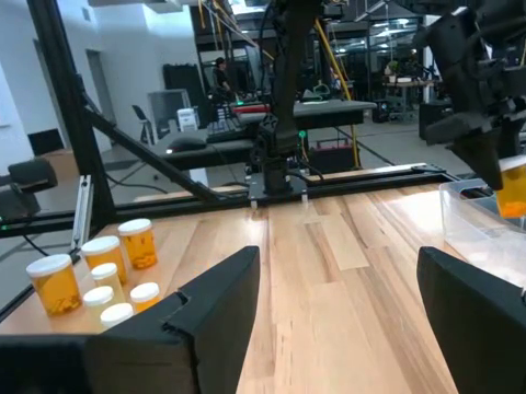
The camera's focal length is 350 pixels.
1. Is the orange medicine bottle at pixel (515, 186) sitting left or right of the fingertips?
Right
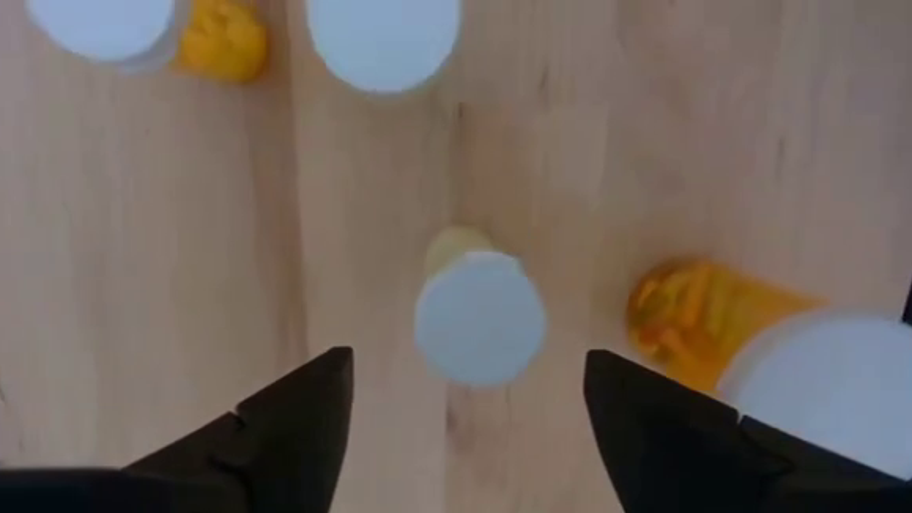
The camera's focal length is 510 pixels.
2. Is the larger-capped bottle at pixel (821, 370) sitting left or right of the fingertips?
Right
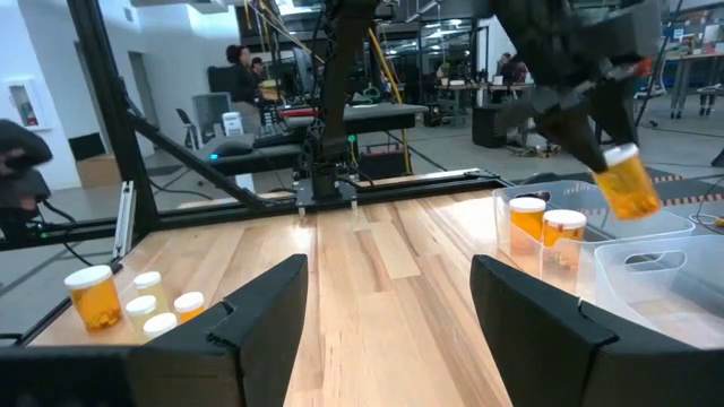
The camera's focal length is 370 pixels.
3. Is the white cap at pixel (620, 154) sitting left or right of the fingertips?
Right
